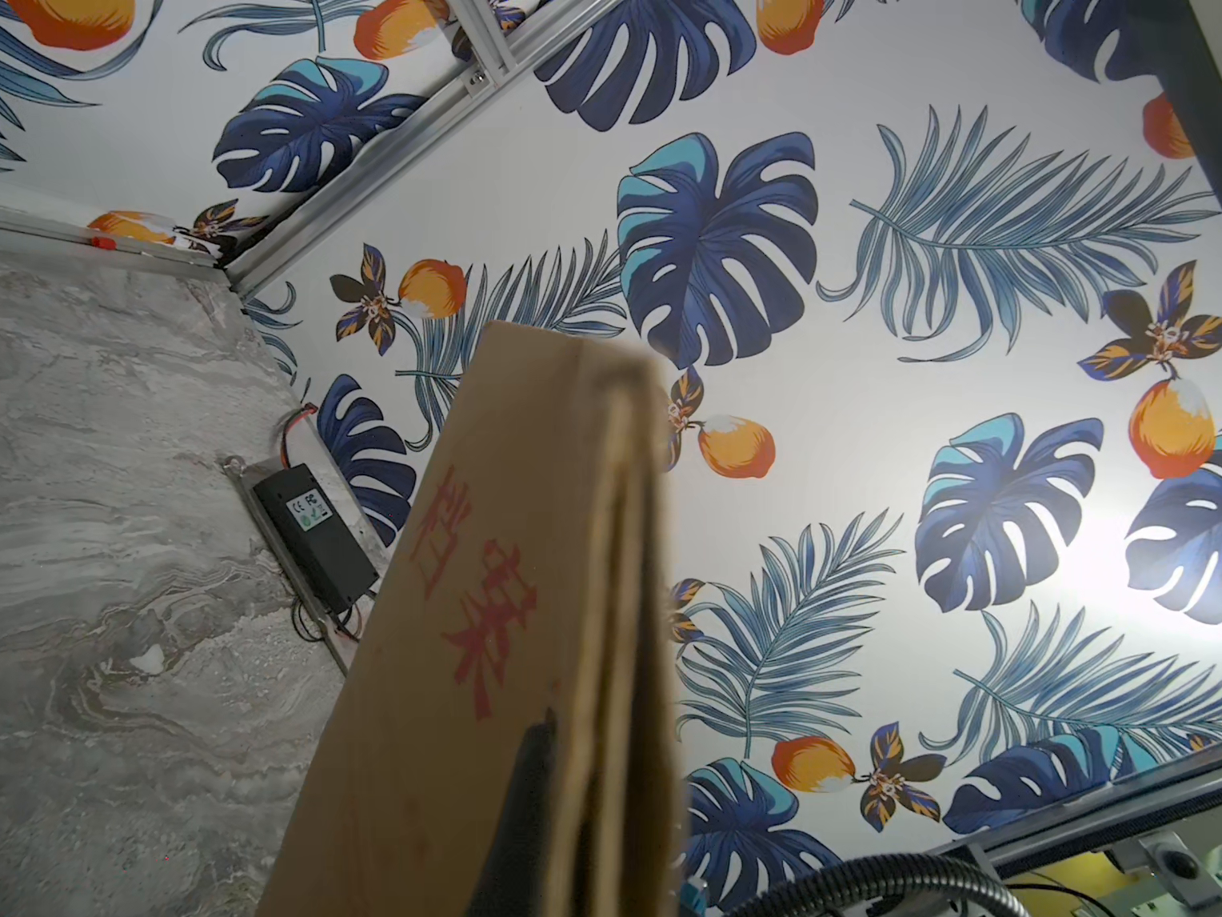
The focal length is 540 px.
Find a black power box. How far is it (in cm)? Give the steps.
Pixel: (314, 531)
Opposite edges: (278, 473), (356, 600)
Span in the image = sqrt((356 - 278)^2 + (600 - 473)^2) = 149 px
Actual span ≈ 13.9 cm
Distance from the camera = focal length * actual span / span in the image = 540 * 13.9 / 149 = 50.4 cm
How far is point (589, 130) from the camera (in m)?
0.613
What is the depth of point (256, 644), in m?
0.439
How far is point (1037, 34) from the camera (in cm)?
52.8
